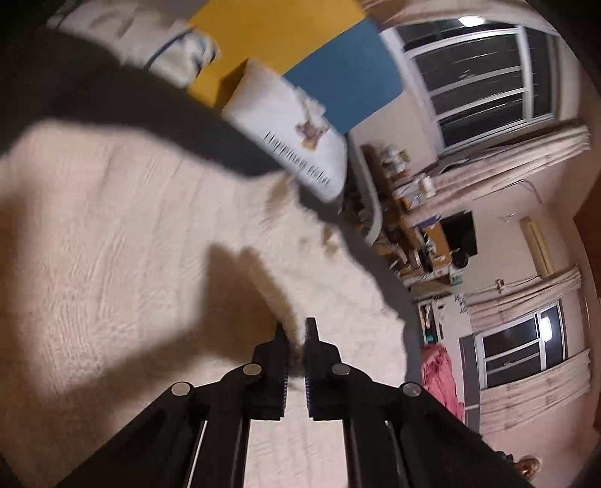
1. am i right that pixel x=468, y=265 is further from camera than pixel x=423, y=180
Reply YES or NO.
YES
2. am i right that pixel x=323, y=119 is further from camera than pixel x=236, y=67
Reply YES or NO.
YES
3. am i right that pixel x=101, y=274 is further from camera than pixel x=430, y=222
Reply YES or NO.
NO
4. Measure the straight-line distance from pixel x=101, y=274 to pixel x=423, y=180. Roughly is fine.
around 1561 mm
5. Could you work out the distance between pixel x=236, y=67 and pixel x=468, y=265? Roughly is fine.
around 3052 mm
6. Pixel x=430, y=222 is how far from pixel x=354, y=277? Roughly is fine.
around 1847 mm
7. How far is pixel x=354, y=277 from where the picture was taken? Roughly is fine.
around 296 mm
